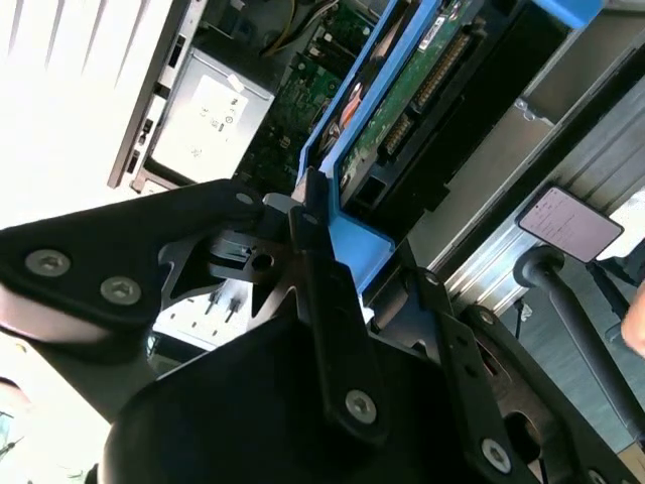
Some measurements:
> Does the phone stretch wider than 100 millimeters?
Nope.
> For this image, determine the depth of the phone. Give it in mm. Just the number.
588
